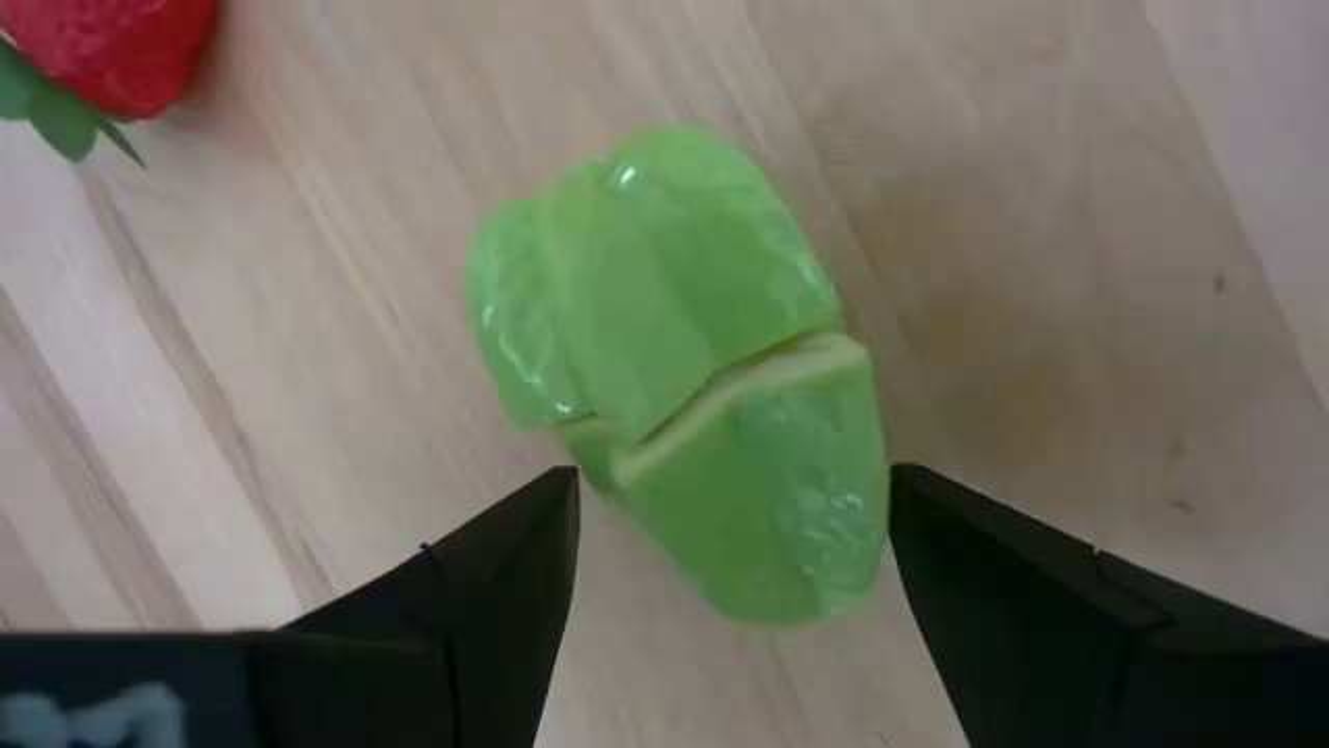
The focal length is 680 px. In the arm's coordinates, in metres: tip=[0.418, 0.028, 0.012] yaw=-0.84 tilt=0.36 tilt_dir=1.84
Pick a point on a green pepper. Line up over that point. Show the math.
Green pepper: pixel (675, 364)
Going straight down, the gripper lands at: (732, 492)
Offset right in the image ~ -0.003 m
Offset up in the image ~ 0.025 m
Image right, in the arm's axes = (cos(yaw), sin(yaw)) = (cos(-0.84), sin(-0.84)) = (0.667, -0.745)
Image up, in the arm's axes = (-sin(yaw), cos(yaw)) = (0.745, 0.667)
Move = offset right * image right + offset up * image up = -0.003 * (0.667, -0.745) + 0.025 * (0.745, 0.667) = (0.017, 0.019) m
Target = tip + move = (0.418, 0.028) + (0.017, 0.019) = (0.435, 0.047) m
Distance to move = sqrt(0.017**2 + 0.019**2) = 0.025 m
Lined up before moving (within 0.02 m)? 0.025 >= 0.02, so no
